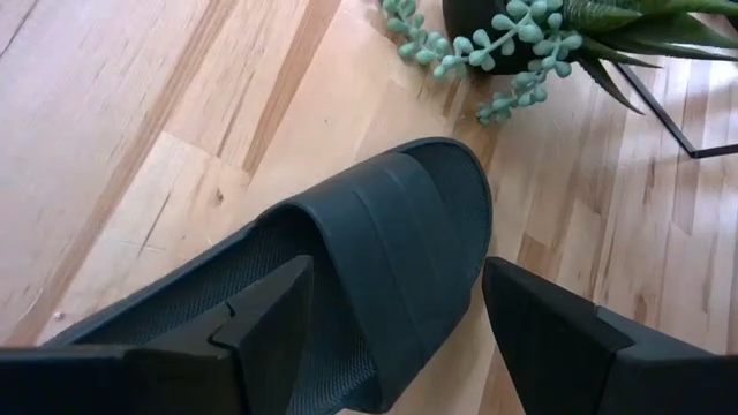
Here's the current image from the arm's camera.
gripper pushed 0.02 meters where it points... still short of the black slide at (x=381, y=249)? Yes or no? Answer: yes
